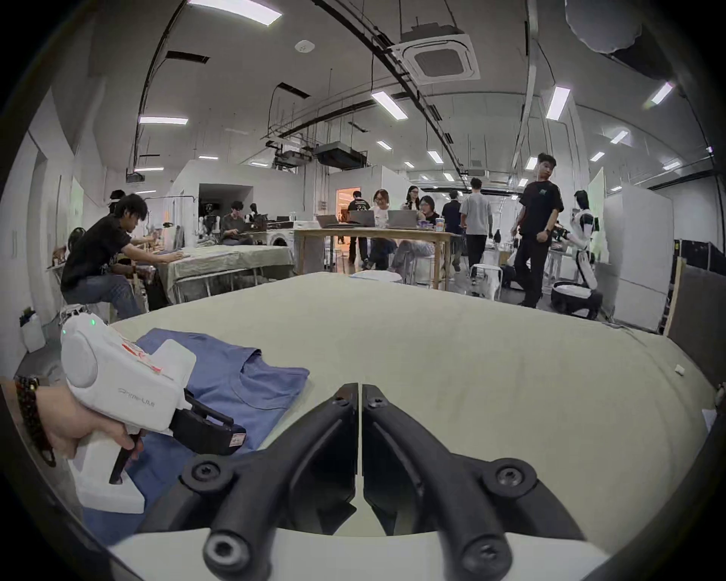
Operator: closer to camera: pixel column 253, row 431 or pixel column 314, row 281?
Robot: pixel column 253, row 431
Operator: For the log: distance between pixel column 253, row 431 and pixel column 345, row 135?
Robot: 8.81 m
Operator: Hey, which is nearer the camera, pixel column 464, row 112 or pixel column 345, row 135?
Robot: pixel column 464, row 112
Operator: checking depth order, pixel column 327, row 319 or pixel column 318, row 199 nearer the camera?
Robot: pixel column 327, row 319
Operator: How far back from the lens is pixel column 335, row 173?
Robot: 7.19 m
